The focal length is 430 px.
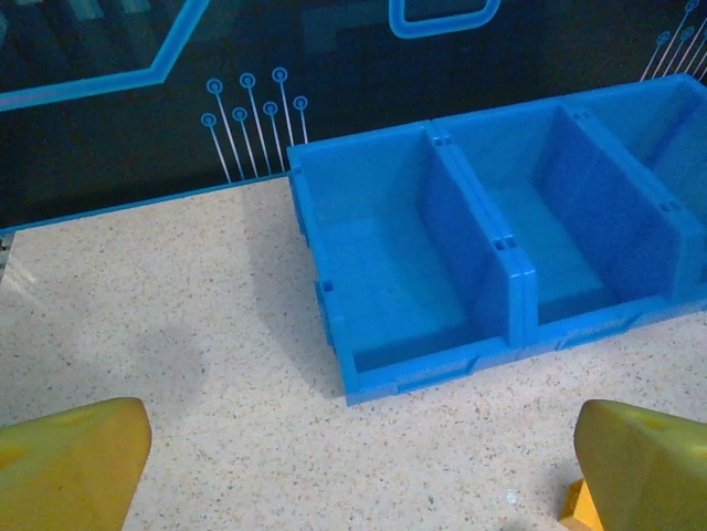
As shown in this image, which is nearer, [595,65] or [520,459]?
[520,459]

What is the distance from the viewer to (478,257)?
1.228ft

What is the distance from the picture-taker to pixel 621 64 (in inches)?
23.40

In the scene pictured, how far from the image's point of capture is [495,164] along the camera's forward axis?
0.498 metres

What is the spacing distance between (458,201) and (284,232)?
213 millimetres

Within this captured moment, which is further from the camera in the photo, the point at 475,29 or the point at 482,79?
the point at 482,79

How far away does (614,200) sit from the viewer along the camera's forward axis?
408mm

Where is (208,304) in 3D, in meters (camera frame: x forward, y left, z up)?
(0.454, 0.153, -0.042)

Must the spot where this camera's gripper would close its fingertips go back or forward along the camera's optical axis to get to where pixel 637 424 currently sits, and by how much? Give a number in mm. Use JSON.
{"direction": "back", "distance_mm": 18}

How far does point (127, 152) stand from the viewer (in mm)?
510

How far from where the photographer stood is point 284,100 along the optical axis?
1.673 ft

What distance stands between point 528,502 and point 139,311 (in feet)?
1.333

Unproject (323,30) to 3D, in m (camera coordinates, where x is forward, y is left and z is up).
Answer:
(0.460, 0.033, 0.252)

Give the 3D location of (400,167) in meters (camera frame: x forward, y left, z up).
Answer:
(0.467, -0.051, 0.105)

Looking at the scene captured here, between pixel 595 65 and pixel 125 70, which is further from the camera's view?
pixel 595 65

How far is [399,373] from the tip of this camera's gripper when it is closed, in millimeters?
261

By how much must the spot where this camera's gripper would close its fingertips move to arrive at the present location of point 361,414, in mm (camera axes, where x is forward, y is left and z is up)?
(288, -6, -98)

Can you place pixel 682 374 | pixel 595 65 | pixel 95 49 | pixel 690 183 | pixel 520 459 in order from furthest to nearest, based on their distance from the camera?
pixel 595 65 → pixel 690 183 → pixel 95 49 → pixel 682 374 → pixel 520 459

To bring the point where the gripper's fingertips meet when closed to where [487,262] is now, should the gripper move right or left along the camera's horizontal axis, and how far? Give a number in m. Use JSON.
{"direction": "right", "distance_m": 0.111}

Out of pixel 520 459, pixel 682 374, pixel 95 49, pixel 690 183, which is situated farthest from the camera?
pixel 690 183

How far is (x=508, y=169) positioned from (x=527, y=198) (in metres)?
0.044

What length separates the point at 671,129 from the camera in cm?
49.9

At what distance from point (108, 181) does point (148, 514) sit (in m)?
0.389

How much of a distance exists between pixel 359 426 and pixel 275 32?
1.317 feet

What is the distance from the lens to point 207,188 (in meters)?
0.566

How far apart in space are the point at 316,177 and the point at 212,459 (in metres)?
0.280

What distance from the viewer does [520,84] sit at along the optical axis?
0.578m
